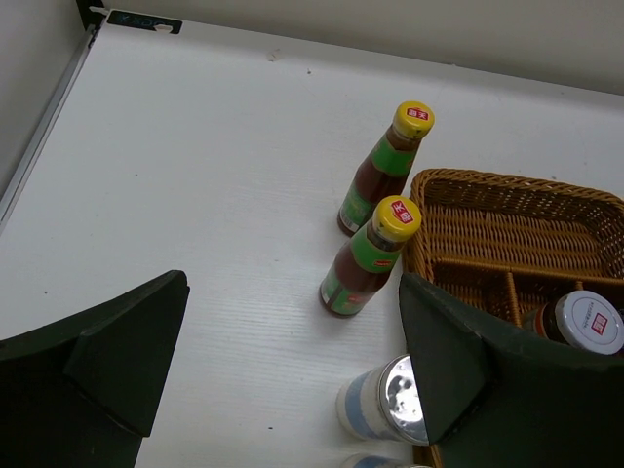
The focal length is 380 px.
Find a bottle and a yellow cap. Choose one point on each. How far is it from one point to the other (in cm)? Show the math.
Bottle: at (382, 175), depth ≈ 36.9 cm
Yellow cap: at (414, 119), depth ≈ 31.7 cm
Difference in the image plane ≈ 4.1 cm
Depth difference = 36.9 - 31.7 = 5.2 cm
Total distance = sqrt(difference in the image plane^2 + depth difference^2) = sqrt(4.1^2 + 5.2^2) = 6.6 cm
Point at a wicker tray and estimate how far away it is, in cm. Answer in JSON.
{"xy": [510, 243], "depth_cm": 49.4}
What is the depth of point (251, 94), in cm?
55.8
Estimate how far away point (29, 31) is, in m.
0.49
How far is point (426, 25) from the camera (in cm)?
60.9
